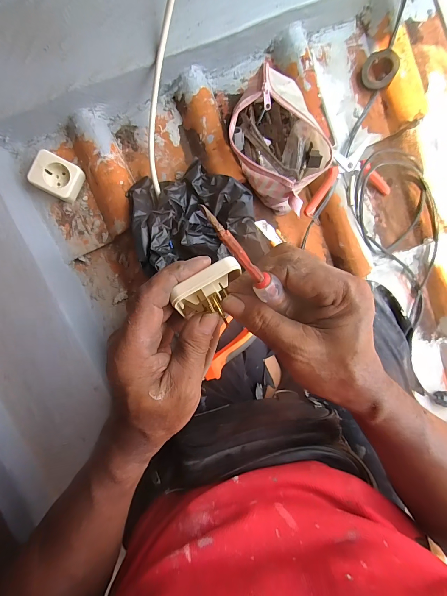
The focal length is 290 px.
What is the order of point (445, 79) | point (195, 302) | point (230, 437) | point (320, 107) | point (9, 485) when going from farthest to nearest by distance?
point (445, 79)
point (320, 107)
point (9, 485)
point (230, 437)
point (195, 302)

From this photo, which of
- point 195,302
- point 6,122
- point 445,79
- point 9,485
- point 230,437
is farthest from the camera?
point 445,79

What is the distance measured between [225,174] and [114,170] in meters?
0.18

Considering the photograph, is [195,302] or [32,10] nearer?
[195,302]

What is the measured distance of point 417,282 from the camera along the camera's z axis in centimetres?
61.7

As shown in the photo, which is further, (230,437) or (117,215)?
(117,215)

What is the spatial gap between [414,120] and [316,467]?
60.2 cm

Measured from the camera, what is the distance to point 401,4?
474 mm

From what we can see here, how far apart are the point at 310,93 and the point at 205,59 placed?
180mm

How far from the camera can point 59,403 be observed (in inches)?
17.71

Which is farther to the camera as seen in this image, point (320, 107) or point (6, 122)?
point (320, 107)

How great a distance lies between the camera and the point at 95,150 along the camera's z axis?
45.6 cm

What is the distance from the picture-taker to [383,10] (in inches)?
19.67

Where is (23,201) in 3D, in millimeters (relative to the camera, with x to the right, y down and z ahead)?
(-315, -152, 459)

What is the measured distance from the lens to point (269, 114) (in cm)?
49.4

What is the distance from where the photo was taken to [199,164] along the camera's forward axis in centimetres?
48.0

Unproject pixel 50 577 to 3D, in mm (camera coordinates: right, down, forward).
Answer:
(-137, 221, 231)

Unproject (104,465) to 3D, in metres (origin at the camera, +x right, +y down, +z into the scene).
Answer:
(-0.098, 0.137, 0.239)

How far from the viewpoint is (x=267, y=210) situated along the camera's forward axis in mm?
552

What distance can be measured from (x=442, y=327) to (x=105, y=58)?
792 millimetres

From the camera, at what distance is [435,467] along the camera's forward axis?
24.0 cm

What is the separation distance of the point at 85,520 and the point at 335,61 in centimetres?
74.3

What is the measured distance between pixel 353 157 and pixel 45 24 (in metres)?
0.51
